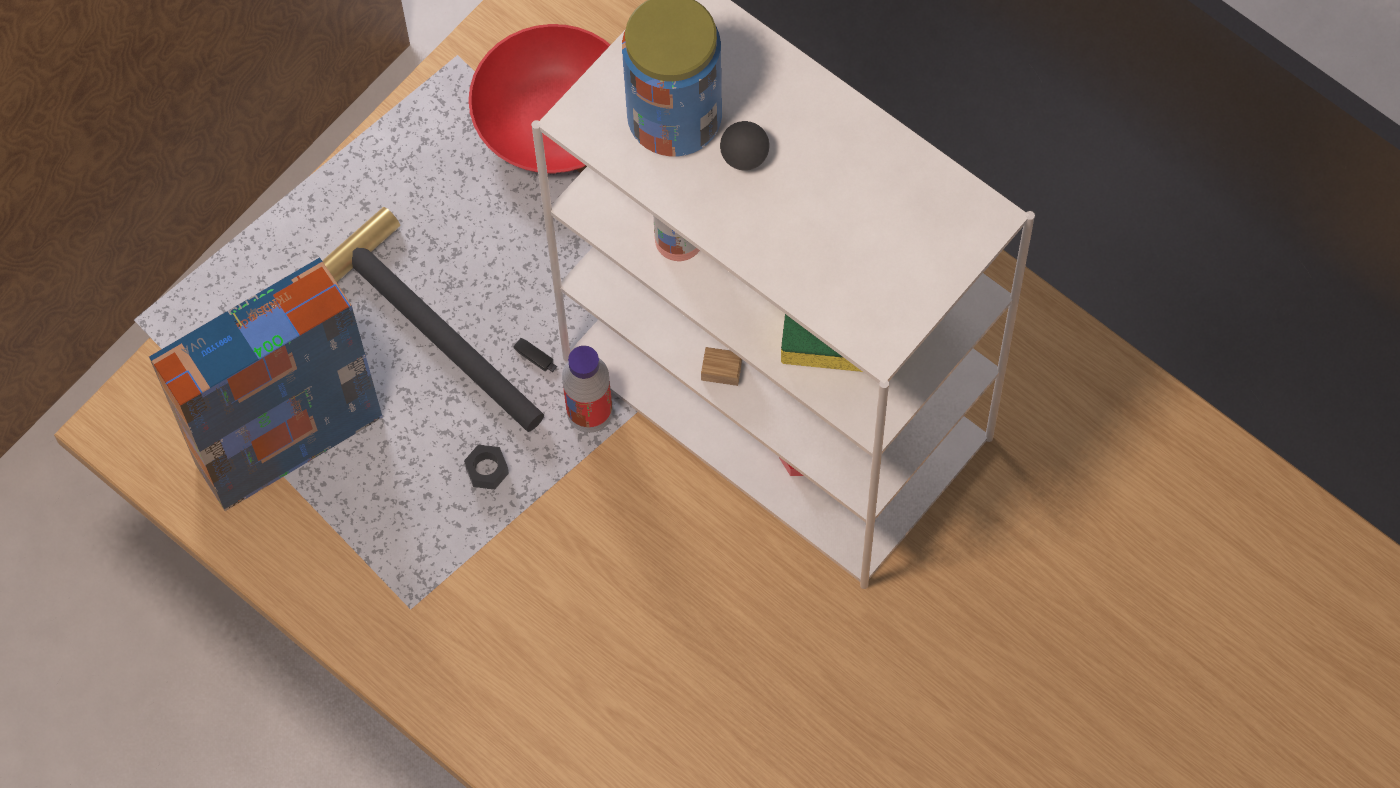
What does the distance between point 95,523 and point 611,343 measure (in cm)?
95.3

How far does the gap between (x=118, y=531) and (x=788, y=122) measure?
1.448 metres

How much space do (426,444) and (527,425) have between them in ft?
0.348

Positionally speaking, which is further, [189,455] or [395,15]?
[395,15]

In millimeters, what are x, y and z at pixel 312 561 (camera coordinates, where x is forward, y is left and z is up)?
(3289, 386, -167)

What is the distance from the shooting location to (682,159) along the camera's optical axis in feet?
9.409

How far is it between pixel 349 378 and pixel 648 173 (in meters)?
0.495

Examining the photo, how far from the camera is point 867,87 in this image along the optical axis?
11.977ft

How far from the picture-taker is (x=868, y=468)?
3.125m

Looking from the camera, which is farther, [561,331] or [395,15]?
[395,15]

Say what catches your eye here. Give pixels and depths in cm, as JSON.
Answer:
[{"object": "block", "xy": [721, 366], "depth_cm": 314.4}, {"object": "hammer", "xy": [425, 315], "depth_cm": 336.1}]

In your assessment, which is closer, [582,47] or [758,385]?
[758,385]

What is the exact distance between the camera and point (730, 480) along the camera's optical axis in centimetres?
330.8

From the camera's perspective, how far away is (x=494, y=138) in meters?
3.440

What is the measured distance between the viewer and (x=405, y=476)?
3.322 m

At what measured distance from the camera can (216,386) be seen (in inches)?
120.42

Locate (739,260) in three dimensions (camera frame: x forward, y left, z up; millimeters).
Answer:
(2831, -34, 115)

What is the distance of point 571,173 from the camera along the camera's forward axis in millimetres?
3447
